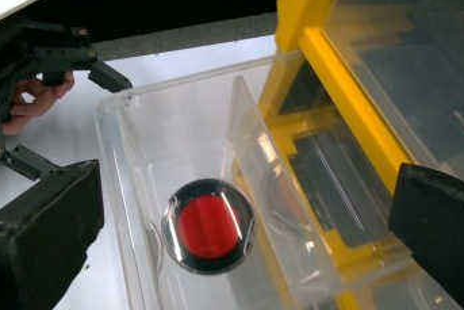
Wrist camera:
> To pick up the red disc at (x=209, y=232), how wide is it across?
3.8 cm
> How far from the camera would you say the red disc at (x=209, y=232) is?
18.7 cm
